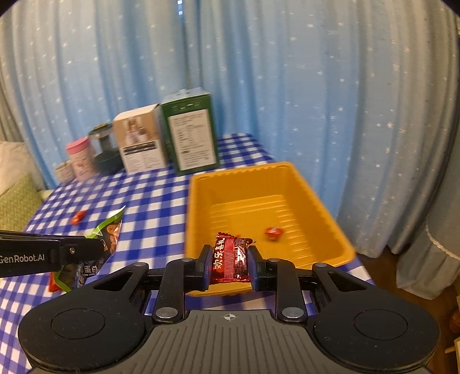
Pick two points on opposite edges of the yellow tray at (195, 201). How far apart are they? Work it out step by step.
True size ≈ 23.2 cm
Edges: (187, 205), (333, 218)
Size in pixels = √((333 − 187)² + (218 − 205)²) = 147 px
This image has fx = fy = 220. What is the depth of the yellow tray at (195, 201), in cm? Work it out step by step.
Distance from the camera = focal length × true size ÷ size in pixels = 220 × 23.2 ÷ 147 = 34.7 cm
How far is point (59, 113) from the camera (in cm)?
79.7
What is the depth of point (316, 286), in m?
0.079
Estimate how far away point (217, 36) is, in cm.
57.3
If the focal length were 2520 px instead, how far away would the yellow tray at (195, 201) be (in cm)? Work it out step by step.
Distance from the camera = focal length × true size ÷ size in pixels = 2520 × 23.2 ÷ 147 = 397.7 cm
